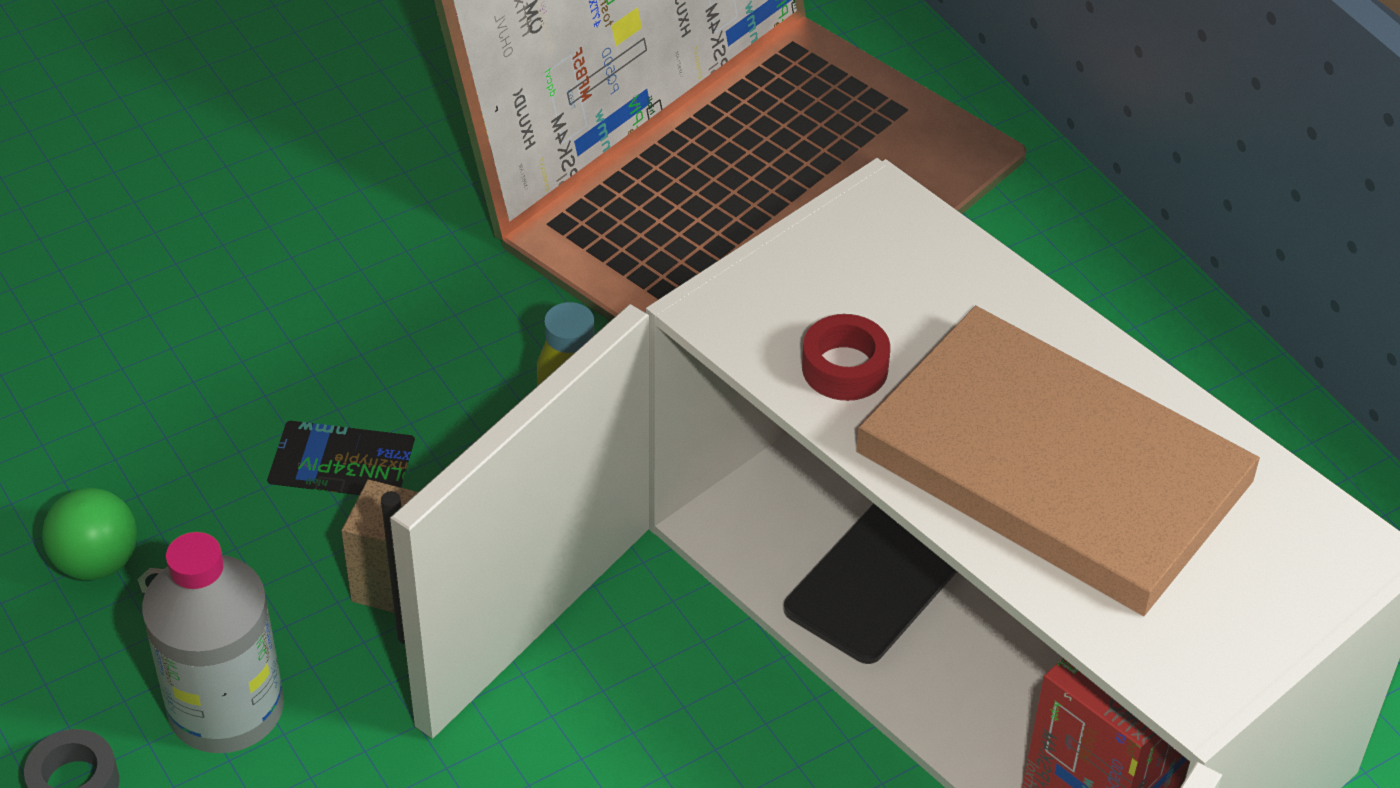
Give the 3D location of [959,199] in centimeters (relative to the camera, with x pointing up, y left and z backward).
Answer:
(13.7, -18.3, -183.4)

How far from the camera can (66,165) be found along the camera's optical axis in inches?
73.24

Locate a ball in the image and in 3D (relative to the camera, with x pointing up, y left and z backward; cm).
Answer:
(89, 534), at (-8.5, 36.9, -157.6)

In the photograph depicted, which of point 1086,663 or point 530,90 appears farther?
point 530,90

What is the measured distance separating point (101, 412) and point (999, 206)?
0.637m

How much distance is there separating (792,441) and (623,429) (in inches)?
7.05

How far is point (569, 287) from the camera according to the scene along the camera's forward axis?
5.829ft

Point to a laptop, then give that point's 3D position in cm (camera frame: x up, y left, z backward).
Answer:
(683, 132), at (18.8, 1.2, -187.4)

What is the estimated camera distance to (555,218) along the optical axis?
1.814 m

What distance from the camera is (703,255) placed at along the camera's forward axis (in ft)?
5.879

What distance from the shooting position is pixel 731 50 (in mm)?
1913

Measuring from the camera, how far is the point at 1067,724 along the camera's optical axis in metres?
1.431

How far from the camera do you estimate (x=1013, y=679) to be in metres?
1.566

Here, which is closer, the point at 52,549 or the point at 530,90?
the point at 52,549

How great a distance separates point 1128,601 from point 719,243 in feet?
1.750

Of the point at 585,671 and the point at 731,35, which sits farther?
the point at 731,35

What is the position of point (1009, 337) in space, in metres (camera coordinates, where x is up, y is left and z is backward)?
(0.032, -0.173, -1.458)

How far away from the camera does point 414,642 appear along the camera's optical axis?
147.2 centimetres

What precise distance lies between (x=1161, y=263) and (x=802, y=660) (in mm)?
429
